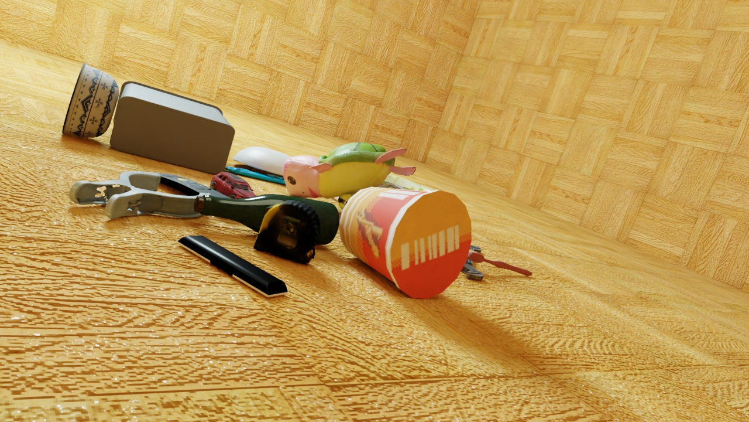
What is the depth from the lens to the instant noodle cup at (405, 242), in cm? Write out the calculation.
Opposite edges: (340, 237), (471, 237)
Actual size across the view ~ 15.9 cm
Size in the image = 471 - 340 = 131 px
Focal length ~ 540 px
Depth = focal length * actual size / size in the image = 540 * 15.9 / 131 = 65.5 cm
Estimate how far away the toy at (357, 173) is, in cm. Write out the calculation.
Opposite edges: (284, 179), (406, 150)
Actual size across the view ~ 21.8 cm
Size in the image = sqrt((406 - 284)**2 + (179 - 150)**2) = 125 px
Depth = focal length * actual size / size in the image = 540 * 21.8 / 125 = 94.2 cm
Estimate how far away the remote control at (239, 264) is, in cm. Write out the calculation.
Opposite edges: (183, 237), (283, 294)
Actual size across the view ~ 10.8 cm
Size in the image = sqrt((283 - 183)**2 + (294 - 237)**2) = 115 px
Depth = focal length * actual size / size in the image = 540 * 10.8 / 115 = 50.7 cm
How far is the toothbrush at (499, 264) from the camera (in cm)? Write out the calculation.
Opposite edges: (468, 253), (530, 275)
Actual size across the view ~ 11.1 cm
Size in the image = sqrt((530 - 468)**2 + (275 - 253)**2) = 66 px
Depth = focal length * actual size / size in the image = 540 * 11.1 / 66 = 90.8 cm
